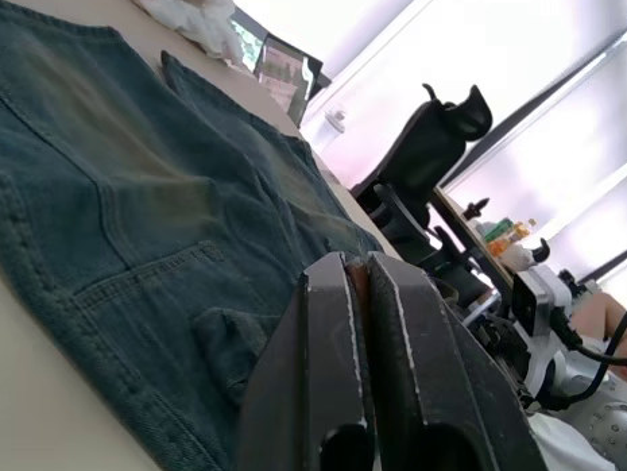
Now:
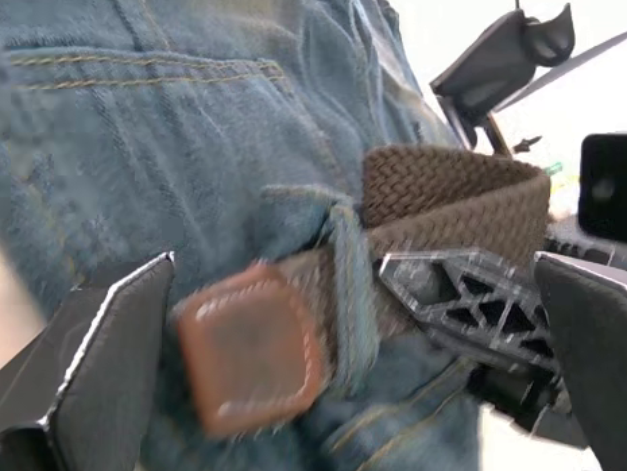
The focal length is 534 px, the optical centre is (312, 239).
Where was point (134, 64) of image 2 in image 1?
[127, 278]
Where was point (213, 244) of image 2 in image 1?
[180, 363]
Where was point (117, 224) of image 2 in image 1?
[133, 361]
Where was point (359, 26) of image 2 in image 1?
[266, 189]
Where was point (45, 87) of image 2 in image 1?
[92, 306]
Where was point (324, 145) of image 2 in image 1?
[249, 286]
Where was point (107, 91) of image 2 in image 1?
[117, 298]
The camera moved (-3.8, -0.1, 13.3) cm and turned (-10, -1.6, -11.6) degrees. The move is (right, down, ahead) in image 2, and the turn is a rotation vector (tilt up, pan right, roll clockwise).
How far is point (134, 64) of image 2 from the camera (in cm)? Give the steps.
In image 1: (127, 278)
Lens distortion: small
With the camera's turn undone = (127, 278) rotated by (10, 1.6, 11.6) degrees = (147, 149)
Disparity in y = 149 - 64 = 85 px
Pixels from centre = 149 - 239 = -90 px
Depth = (focal length * move down - pixels from centre * move ahead) / disparity = (534 * (-0.1) - (-90) * 13.3) / 85 = (-53.4 - (-1197)) / 85 = 1143.6 / 85 = 13.5 cm
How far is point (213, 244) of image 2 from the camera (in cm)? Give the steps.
In image 1: (180, 363)
Lens distortion: small
With the camera's turn undone = (180, 363) rotated by (10, 1.6, 11.6) degrees = (186, 241)
Disparity in x = 186 - 213 = -27 px
Pixels from centre = 186 - 312 = -126 px
Depth = (focal length * move right - pixels from centre * move ahead) / disparity = (534 * (-3.8) - (-126) * 13.3) / (-27) = (-2029.2 - (-1675.8)) / (-27) = -353.4 / (-27) = 13.1 cm
